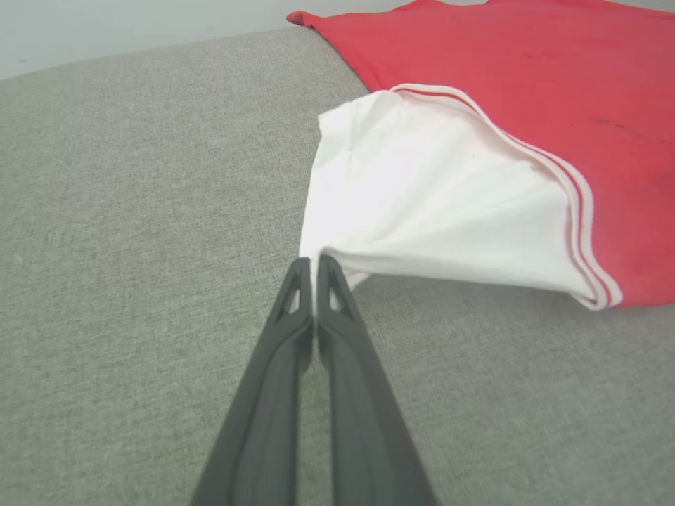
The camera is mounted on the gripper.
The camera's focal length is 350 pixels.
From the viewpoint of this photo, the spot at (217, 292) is 0.16 m away.
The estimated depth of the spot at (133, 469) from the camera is 0.13 m.
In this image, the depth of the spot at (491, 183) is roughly 0.15 m.
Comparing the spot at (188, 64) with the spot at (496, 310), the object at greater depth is the spot at (188, 64).
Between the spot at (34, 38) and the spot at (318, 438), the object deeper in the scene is the spot at (34, 38).
